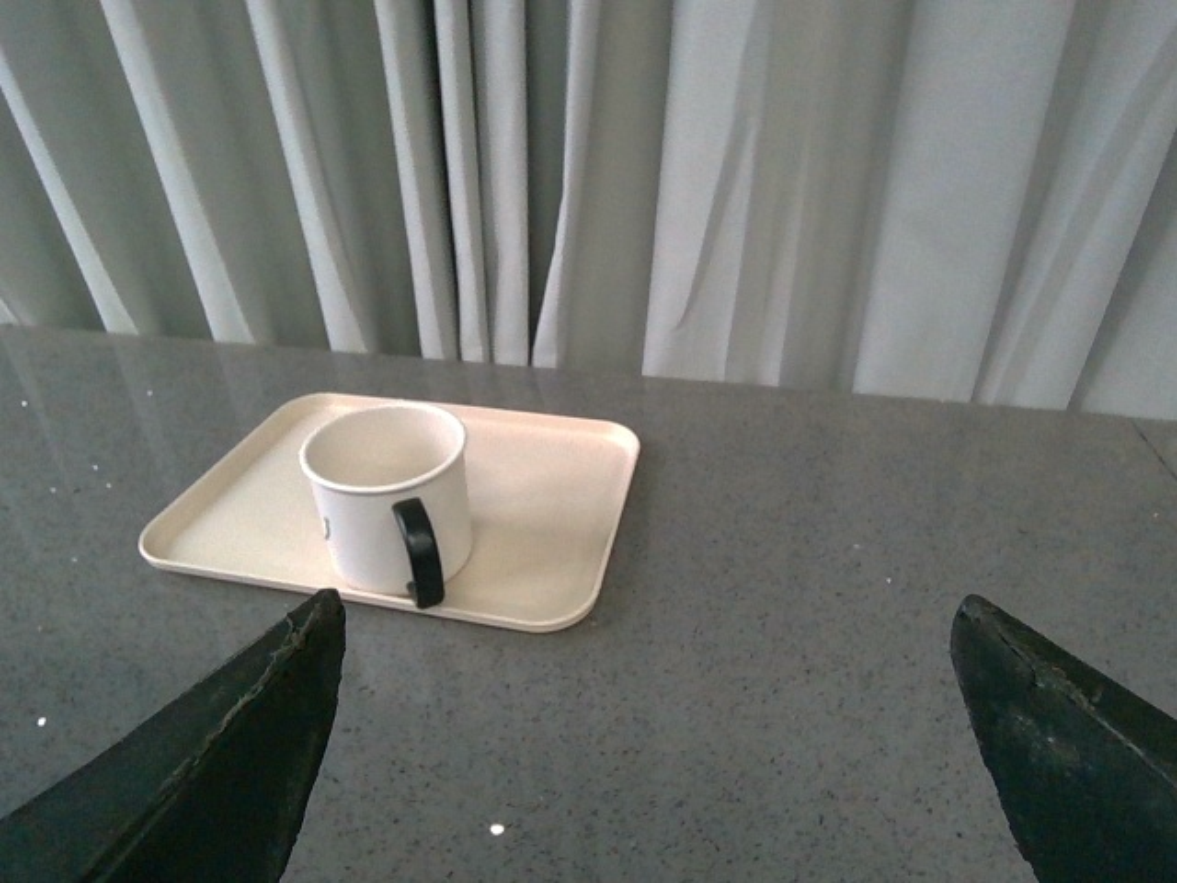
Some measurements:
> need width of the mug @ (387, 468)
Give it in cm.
8.5
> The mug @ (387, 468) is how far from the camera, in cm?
47.8
